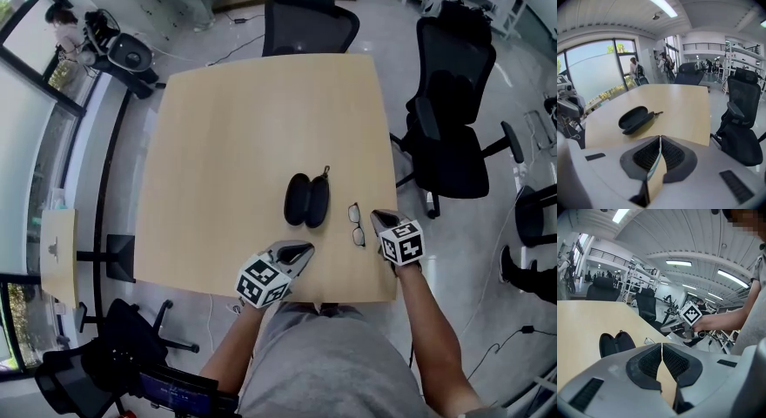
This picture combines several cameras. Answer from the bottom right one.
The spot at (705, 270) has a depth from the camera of 215.5cm.
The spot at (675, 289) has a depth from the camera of 463.3cm.
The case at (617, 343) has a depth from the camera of 22.6cm.
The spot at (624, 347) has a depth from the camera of 22.1cm.
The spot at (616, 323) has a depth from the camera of 35.3cm.
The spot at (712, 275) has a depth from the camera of 222.4cm.
